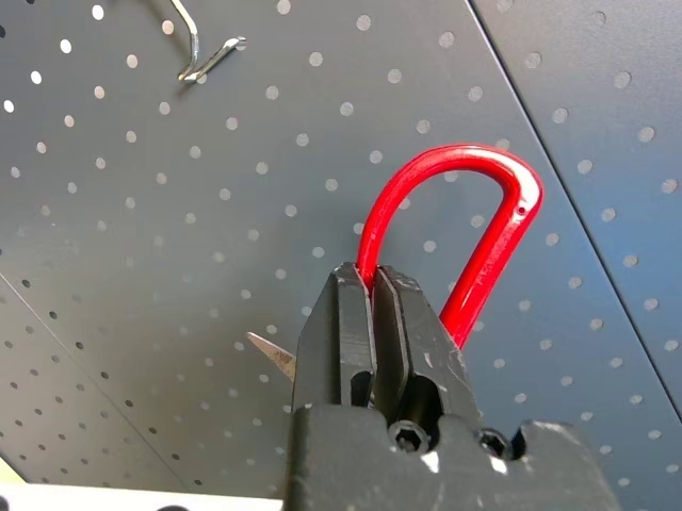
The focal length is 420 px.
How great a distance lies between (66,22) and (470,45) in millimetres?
184

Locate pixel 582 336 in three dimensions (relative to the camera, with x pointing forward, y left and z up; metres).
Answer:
(0.197, -0.117, -0.036)

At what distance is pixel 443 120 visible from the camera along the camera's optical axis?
0.571 feet

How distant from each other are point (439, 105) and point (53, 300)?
256 millimetres

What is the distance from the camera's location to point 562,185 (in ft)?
0.570

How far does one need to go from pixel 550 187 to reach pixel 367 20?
0.103 meters

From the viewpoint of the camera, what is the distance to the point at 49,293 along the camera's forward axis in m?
0.261

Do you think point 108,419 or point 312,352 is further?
point 108,419

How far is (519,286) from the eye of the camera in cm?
19.4

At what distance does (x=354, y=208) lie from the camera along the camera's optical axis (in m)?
0.197

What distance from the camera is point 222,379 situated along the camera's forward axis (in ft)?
0.843

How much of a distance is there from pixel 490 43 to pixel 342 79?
2.36 inches

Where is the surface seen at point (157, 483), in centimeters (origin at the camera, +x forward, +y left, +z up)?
(31.1, 13.4, -16.6)

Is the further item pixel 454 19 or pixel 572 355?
pixel 572 355

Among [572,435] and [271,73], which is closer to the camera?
[572,435]

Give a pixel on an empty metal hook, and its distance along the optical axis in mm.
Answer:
(197, 53), 184 mm

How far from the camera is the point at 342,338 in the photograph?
0.085 meters

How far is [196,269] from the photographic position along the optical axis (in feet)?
0.756
